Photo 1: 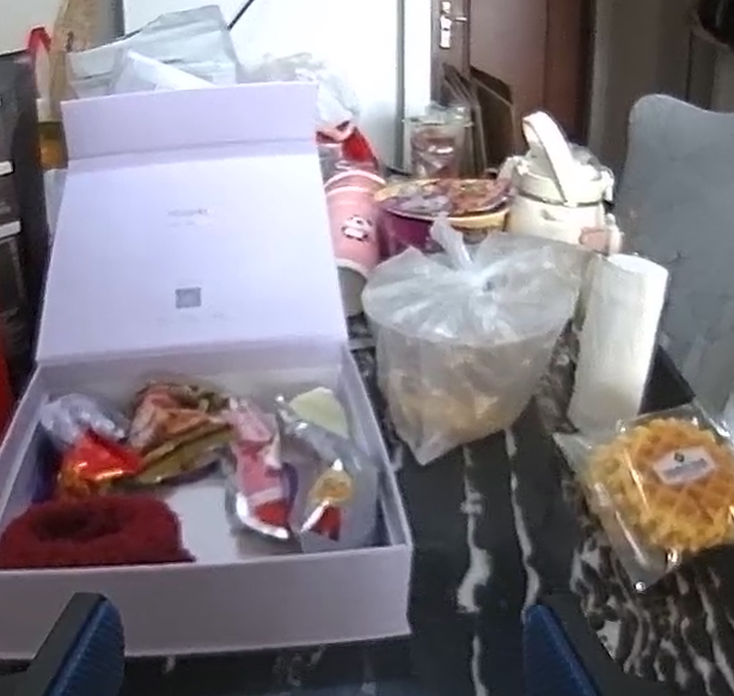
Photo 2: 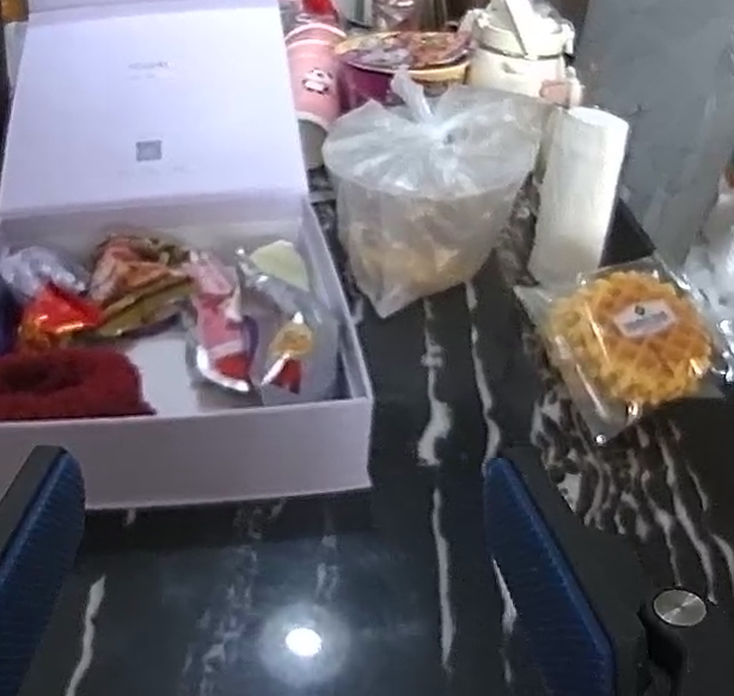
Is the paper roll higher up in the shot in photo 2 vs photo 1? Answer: Yes
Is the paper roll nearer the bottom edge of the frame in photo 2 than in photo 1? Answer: No
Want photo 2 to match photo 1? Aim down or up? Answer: Up
